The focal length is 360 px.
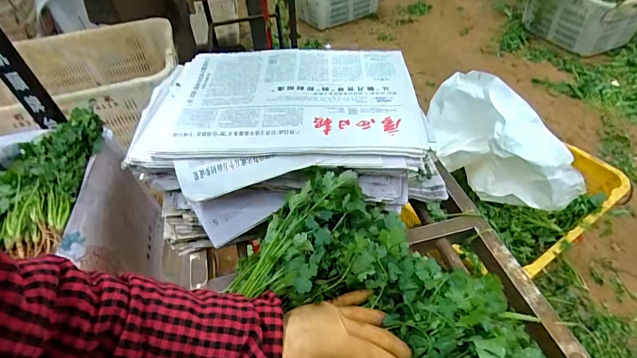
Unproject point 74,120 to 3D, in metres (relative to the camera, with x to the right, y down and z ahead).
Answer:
(-0.482, -0.115, 0.703)

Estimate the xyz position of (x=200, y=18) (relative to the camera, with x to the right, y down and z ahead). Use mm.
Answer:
(-589, -801, 1774)

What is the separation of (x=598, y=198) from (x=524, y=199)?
0.758 ft

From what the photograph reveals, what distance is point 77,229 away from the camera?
21.60 inches

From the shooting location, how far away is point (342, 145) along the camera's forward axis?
0.504 m

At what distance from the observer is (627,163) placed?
1.810 metres

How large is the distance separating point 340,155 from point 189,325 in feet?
0.926

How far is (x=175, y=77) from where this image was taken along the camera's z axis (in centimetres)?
63.8

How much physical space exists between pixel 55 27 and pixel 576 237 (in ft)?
7.286

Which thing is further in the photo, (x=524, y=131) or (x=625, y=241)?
(x=625, y=241)

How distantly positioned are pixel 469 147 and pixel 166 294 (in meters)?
1.088

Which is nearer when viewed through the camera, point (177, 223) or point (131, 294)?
point (131, 294)

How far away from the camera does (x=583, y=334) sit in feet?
3.832

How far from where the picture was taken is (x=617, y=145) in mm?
1902

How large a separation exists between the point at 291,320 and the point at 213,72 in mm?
445

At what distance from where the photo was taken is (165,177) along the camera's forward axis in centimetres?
54.3

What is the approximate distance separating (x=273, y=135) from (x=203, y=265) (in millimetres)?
219

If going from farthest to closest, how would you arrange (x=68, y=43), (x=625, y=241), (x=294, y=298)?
(x=625, y=241) > (x=68, y=43) > (x=294, y=298)

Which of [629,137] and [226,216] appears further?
[629,137]

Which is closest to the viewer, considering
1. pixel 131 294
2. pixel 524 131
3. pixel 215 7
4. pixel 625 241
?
pixel 131 294

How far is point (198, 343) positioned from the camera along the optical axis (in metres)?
0.320

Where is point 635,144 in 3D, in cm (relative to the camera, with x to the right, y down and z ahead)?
(170.6, -18.7, 191.7)

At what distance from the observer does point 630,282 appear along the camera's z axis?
1342 mm
